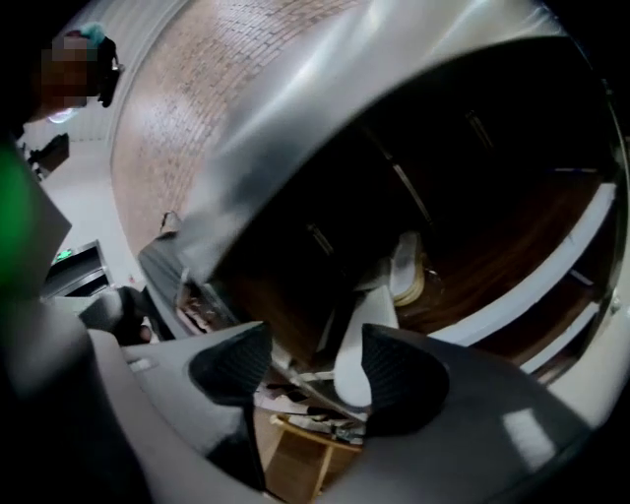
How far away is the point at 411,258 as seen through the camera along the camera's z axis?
0.275 metres

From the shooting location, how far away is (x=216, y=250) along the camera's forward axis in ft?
0.451

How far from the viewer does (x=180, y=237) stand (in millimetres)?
156

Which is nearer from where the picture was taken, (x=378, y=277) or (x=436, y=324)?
(x=436, y=324)

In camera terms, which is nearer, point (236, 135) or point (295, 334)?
point (236, 135)

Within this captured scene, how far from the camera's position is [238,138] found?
8.6 cm

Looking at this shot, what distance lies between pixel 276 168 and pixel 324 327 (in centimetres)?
34.2

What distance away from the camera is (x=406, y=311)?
20.9 cm

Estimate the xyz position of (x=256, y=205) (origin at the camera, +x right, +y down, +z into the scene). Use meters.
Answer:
(-0.045, -0.035, 0.104)

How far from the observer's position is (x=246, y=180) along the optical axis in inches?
3.85

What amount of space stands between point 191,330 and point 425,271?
680 mm

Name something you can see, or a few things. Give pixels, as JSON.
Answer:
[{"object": "dark wood shelf", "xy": [492, 271]}]

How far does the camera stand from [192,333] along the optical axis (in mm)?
376

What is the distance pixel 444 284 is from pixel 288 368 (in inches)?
11.21

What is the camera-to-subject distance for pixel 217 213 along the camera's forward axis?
0.118 metres

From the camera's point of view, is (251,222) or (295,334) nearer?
(251,222)

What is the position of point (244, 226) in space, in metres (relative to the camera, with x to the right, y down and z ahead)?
(-0.061, -0.021, 0.117)

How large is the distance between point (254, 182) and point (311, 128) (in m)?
0.053
